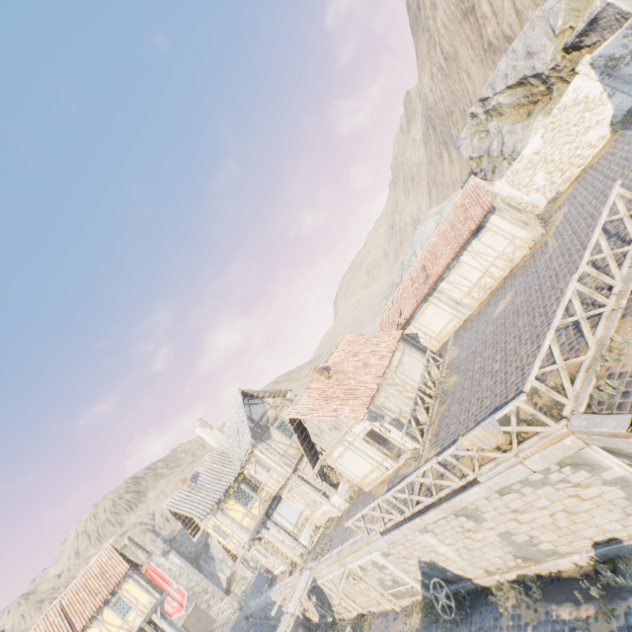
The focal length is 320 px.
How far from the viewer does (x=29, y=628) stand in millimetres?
78562

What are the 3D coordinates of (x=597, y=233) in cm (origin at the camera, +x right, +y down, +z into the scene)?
(752, -220, 843)

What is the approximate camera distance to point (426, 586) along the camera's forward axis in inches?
509

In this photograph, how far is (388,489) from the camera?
49.0 feet

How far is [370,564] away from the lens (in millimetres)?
14180

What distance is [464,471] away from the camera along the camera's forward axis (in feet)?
32.5

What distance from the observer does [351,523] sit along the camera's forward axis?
13.6m

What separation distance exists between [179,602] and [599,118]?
234 feet

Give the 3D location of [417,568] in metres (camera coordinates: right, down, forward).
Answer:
(4.02, 10.03, 12.56)

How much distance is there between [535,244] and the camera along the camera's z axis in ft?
53.4

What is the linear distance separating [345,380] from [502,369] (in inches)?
303

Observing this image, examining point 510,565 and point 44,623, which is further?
point 44,623

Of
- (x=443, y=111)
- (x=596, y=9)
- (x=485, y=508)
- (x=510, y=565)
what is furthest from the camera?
(x=443, y=111)

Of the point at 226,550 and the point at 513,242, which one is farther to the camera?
the point at 226,550

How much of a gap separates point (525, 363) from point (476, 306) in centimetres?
963

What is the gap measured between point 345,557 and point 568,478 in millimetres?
11513

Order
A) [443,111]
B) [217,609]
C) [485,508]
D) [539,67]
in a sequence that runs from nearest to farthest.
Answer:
[485,508] < [539,67] < [217,609] < [443,111]

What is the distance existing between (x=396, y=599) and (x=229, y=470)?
13.2 meters

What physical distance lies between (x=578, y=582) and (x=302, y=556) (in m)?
18.1

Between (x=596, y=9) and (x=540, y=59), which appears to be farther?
(x=540, y=59)

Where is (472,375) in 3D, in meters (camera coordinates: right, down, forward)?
(6.81, 2.60, 13.76)

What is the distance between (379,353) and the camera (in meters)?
18.2

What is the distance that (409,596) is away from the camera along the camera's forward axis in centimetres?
1391
